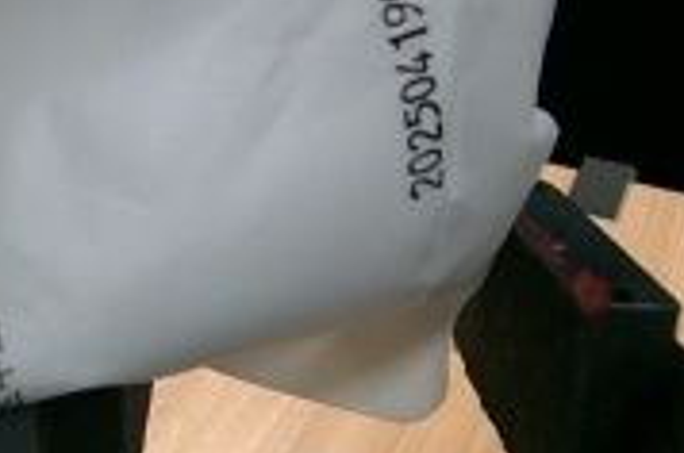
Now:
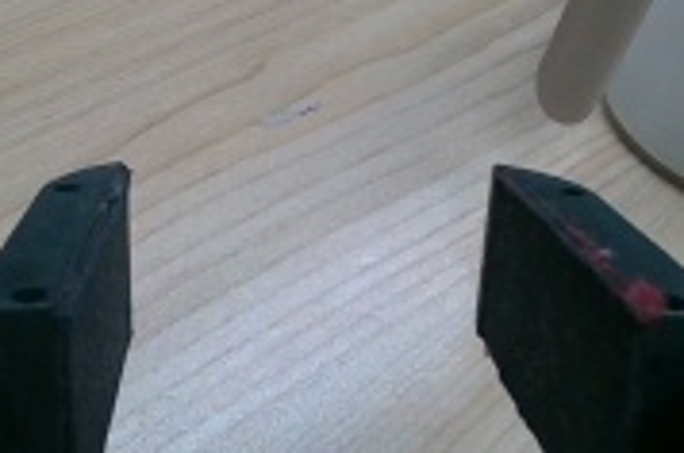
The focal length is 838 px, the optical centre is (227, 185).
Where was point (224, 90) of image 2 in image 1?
out of view
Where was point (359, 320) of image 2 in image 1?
out of view
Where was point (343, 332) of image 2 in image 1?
out of view
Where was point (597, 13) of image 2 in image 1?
out of view
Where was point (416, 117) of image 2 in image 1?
out of view
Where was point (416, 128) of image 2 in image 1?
out of view
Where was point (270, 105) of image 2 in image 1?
out of view
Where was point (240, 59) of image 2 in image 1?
out of view
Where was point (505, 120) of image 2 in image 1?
out of view
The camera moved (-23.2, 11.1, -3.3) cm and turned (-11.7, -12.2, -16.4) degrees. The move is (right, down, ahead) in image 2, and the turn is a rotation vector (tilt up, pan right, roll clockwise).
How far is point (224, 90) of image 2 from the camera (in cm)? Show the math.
In image 1: out of view, so can't triangulate
Estimated depth ~ 21.6 cm
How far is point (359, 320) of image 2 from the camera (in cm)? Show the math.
In image 1: out of view, so can't triangulate
Estimated depth ~ 16.6 cm
